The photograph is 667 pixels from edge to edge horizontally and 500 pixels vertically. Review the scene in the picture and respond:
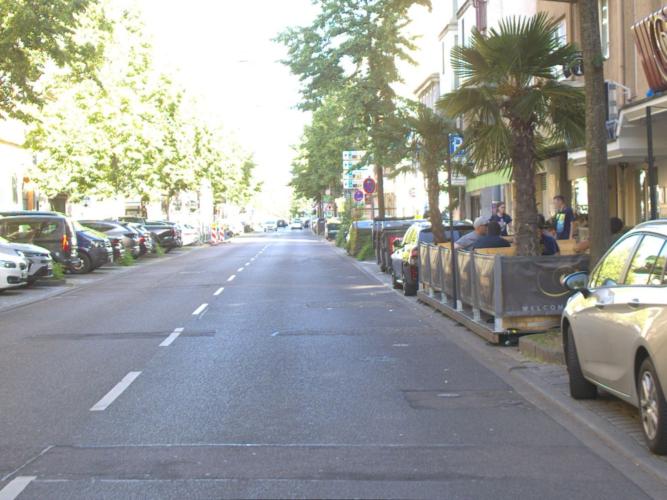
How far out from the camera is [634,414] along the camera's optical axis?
1075 cm

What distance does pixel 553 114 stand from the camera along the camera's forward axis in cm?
1675

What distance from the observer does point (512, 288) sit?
54.5 feet

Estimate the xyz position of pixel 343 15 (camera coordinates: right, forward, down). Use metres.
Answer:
(0.36, 51.66, -8.44)

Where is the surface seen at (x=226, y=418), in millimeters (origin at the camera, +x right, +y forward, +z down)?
(-808, 10748, 1266)

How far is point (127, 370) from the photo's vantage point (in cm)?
1431

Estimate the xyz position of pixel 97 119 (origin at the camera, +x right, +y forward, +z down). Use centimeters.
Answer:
(-1019, 6158, -562)

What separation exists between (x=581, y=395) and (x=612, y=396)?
0.32 meters

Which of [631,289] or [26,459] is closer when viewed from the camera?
[26,459]

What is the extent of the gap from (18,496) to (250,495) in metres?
1.27

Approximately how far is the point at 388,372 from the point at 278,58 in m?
37.5

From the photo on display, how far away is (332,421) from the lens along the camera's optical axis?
10.6 meters

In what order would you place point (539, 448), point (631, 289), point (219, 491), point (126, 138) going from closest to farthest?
point (219, 491) → point (539, 448) → point (631, 289) → point (126, 138)

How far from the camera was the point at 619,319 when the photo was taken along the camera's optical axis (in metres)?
10.0

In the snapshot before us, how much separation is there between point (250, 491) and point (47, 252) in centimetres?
2671

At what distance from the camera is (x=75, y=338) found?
18.3m

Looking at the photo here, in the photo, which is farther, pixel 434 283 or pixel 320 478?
pixel 434 283

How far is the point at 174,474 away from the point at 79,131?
143 ft

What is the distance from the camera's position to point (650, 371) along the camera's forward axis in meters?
9.33

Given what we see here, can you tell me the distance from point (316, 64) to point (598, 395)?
133 feet

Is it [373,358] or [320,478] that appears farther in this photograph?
[373,358]

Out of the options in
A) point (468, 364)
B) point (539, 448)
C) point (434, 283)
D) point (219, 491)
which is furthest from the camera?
point (434, 283)

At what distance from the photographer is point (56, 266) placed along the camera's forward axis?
34.3m
